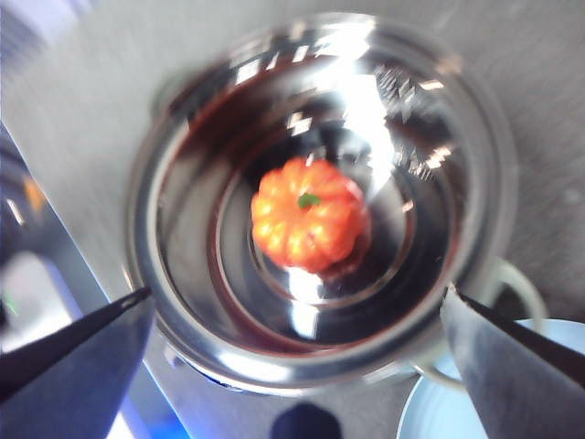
the pumpkin, width
(Unit: centimeters) Answer in JSON. Answer: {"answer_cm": 7.7}
What's the length of the vector from the blue plate at (437, 412) to the pumpkin at (309, 219)? (Unit: centimeters) Answer in JSON. Answer: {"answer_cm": 16.9}
Report the depth value at the pumpkin. (Unit: centimeters) Answer in JSON. Answer: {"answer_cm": 27.1}
